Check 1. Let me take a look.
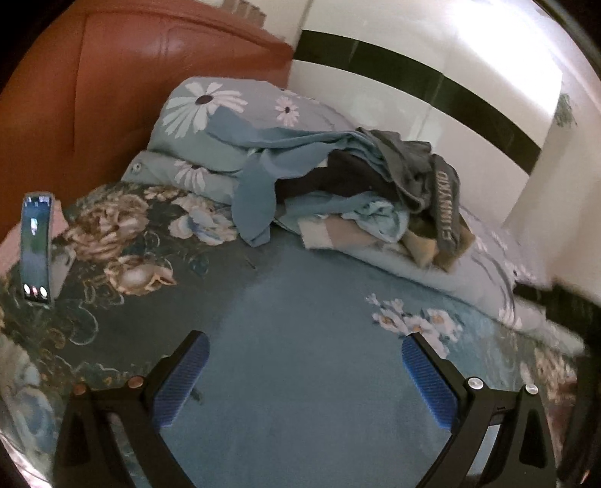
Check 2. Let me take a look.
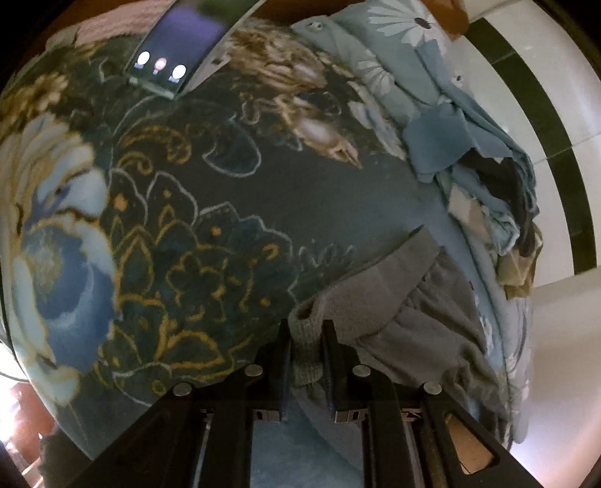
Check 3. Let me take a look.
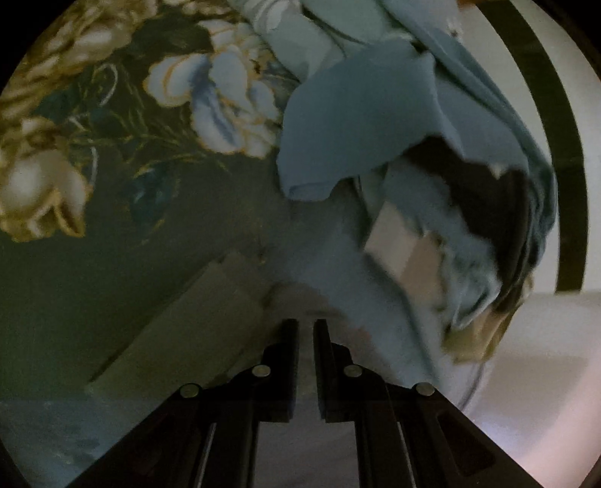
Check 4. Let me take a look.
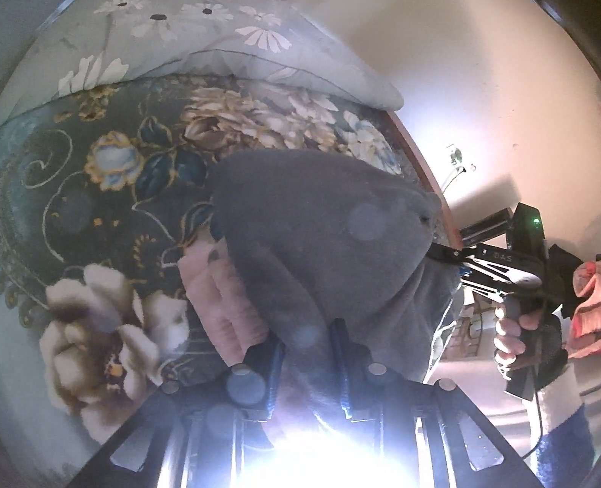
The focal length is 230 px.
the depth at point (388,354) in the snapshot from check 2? About 18.0cm
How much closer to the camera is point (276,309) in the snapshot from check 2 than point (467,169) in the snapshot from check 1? 120.2cm
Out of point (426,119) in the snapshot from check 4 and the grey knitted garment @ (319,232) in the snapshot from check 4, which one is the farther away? Point (426,119) in the snapshot from check 4
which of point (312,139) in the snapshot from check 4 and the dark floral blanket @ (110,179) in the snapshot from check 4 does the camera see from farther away Point (312,139) in the snapshot from check 4
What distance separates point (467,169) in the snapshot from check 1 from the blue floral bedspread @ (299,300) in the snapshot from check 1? About 172.5cm
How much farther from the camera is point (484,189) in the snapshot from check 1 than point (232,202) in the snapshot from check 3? 119.6cm
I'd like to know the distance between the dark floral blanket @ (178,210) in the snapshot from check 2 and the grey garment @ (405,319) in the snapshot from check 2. About 21.5cm
